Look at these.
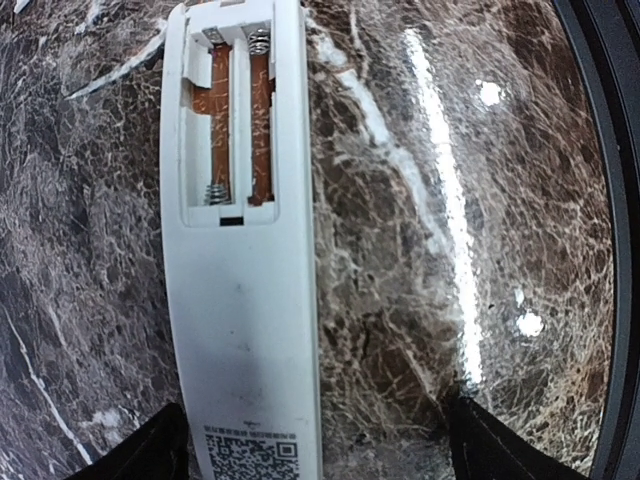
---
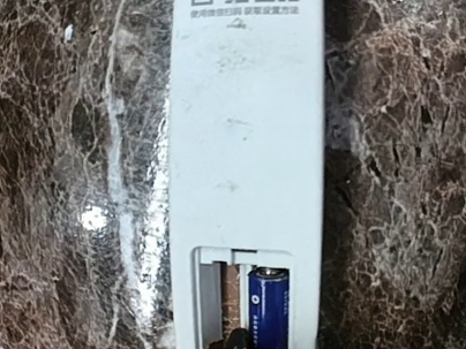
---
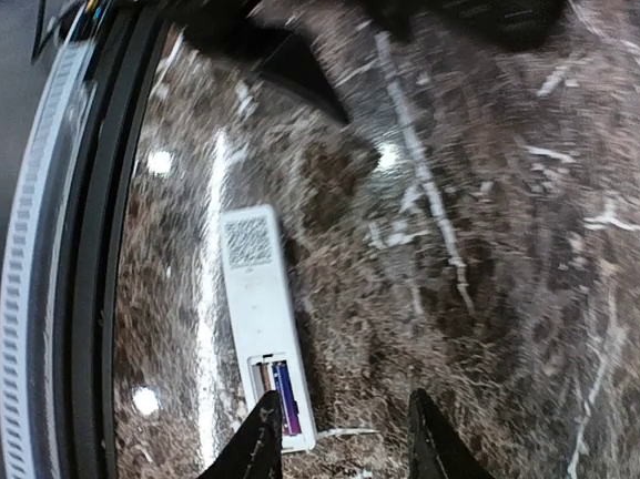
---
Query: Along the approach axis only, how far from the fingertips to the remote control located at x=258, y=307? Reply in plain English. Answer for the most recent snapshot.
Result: 10.4 centimetres more.
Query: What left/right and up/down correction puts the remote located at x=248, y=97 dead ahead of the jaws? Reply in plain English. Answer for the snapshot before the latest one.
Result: The move is 0.7 centimetres to the left and 6.0 centimetres up.
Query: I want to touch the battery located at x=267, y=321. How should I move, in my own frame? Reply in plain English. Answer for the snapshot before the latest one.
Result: The move is 0.4 centimetres to the left, 1.2 centimetres up and 0.2 centimetres back.
